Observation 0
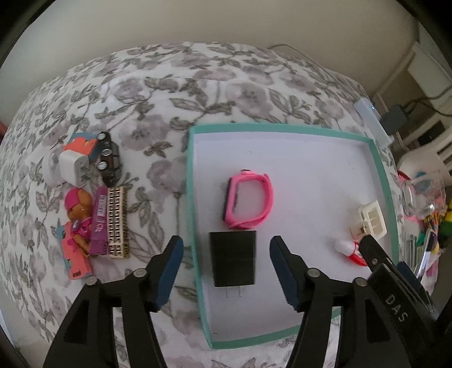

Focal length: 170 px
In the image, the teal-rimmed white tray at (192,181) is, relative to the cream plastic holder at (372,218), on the left.
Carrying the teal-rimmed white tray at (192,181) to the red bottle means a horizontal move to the right in the frame.
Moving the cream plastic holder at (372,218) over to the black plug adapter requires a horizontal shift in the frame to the left.
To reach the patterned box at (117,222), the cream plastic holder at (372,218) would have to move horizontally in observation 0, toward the left.
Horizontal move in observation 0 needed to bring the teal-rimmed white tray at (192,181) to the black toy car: left.
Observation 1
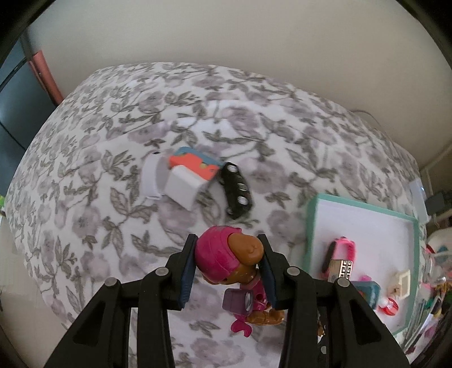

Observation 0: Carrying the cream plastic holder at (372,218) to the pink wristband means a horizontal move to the left in the frame.
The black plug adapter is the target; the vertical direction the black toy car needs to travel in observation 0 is down.
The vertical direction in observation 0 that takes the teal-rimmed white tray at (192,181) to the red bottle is down.
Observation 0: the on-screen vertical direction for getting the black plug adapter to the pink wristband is up
